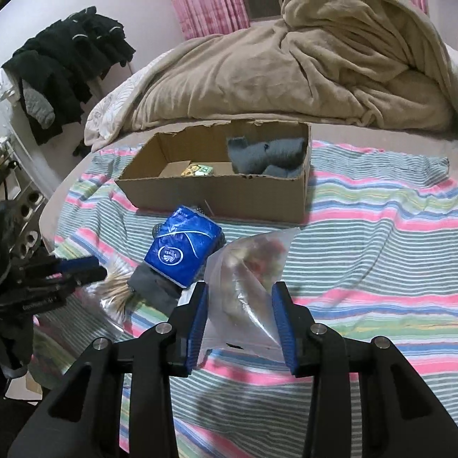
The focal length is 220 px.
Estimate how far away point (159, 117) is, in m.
0.569
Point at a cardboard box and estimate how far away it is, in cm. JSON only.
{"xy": [152, 181], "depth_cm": 24.2}
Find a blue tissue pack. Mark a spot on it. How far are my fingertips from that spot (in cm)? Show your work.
Where the fingertips would meet: at (241, 290), depth ≈ 12.9 cm
Blue tissue pack: at (187, 237), depth ≈ 21.8 cm
Forward = object depth - fingertip depth = 21.8 - 12.9 = 8.9 cm
Right of the fingertips ≈ -5.5 cm
Down from the fingertips ≈ -2.9 cm
Distance = √(forward² + right² + down²) = √(8.9² + (-5.5)² + (-2.9)²) = 10.9 cm
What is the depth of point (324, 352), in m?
0.062
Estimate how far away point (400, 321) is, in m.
0.135
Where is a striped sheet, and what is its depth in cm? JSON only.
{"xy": [385, 256], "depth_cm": 18.7}
